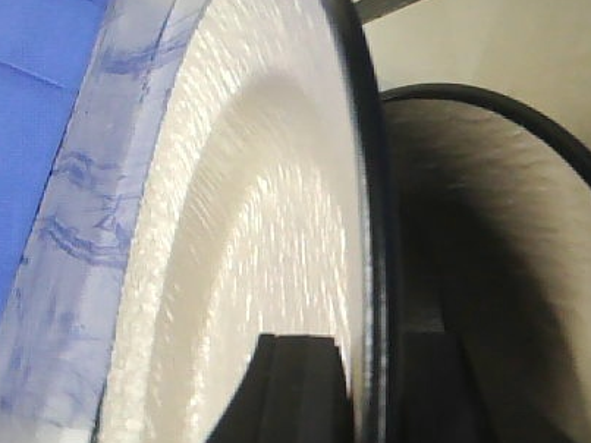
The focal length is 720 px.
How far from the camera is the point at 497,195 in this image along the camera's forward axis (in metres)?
0.19

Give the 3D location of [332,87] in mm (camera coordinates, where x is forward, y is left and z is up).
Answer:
(127, -7, 24)

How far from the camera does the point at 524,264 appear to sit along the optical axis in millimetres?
179

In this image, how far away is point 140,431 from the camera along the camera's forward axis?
10.31 inches

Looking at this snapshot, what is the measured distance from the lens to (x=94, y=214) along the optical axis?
0.57 m

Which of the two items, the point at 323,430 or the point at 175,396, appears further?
the point at 175,396

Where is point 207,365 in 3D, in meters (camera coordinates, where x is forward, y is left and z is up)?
(0.250, 0.029, -0.049)

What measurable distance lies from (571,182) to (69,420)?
398mm

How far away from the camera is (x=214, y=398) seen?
239 millimetres

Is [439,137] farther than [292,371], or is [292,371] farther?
[439,137]

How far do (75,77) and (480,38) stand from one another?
21.57 inches

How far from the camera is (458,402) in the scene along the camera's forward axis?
0.300 ft

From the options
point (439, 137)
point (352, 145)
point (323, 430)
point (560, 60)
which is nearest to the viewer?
point (323, 430)

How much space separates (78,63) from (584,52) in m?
0.60

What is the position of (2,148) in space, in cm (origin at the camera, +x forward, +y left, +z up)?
(69.9, 26.9, 6.8)

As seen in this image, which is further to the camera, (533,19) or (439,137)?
(533,19)

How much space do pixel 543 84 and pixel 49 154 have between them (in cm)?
58.2

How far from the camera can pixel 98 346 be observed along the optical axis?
481mm

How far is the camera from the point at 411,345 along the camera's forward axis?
0.10 m

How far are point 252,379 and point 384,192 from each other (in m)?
0.03

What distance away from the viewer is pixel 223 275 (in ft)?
0.81

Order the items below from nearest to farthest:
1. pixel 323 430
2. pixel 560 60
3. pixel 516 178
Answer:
pixel 323 430, pixel 516 178, pixel 560 60
